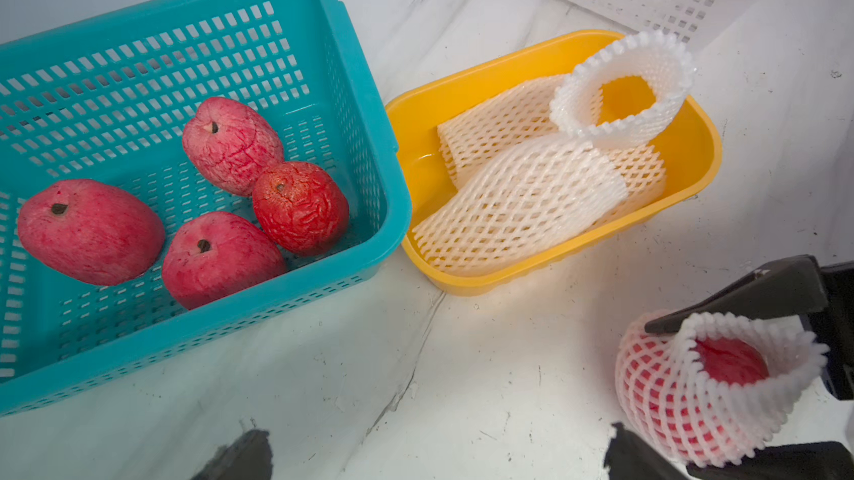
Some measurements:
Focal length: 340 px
The teal basket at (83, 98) is located 0.400 meters from the end effector's fingertips.
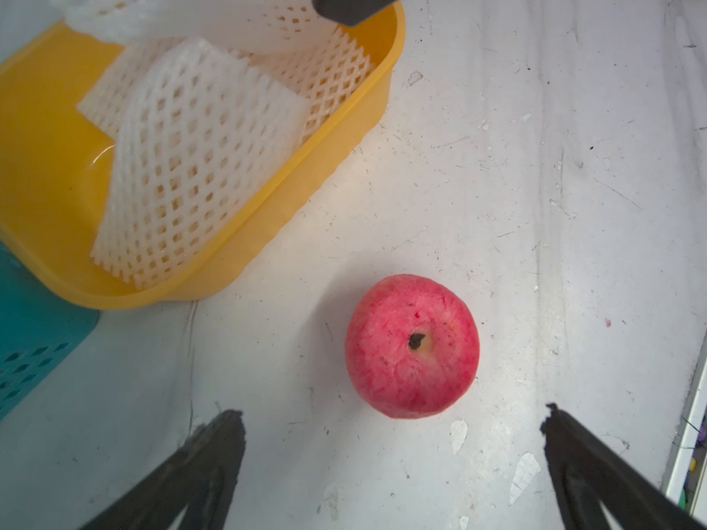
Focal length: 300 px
The apple is located 0.050 meters from the end effector's fingertips.
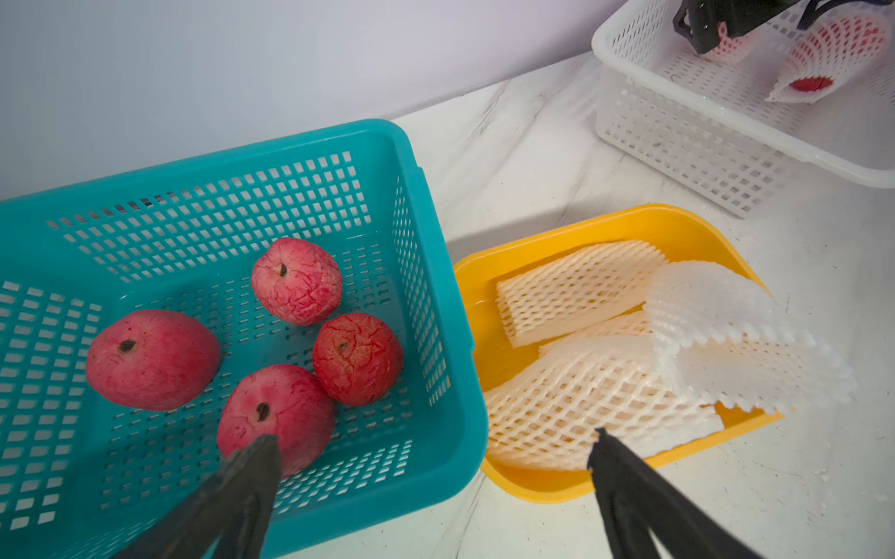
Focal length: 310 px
The yellow tray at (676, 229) is located 0.286 meters from the end effector's fingertips.
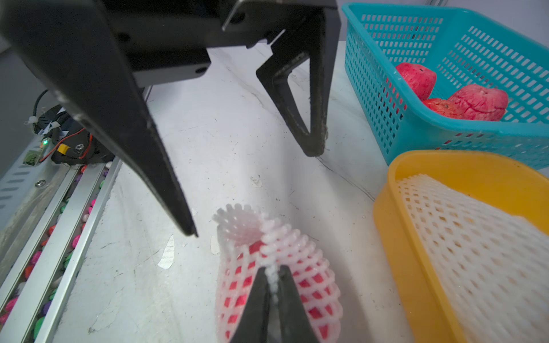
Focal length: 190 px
The yellow tray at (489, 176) is located 0.265 meters from the end effector's fingertips.
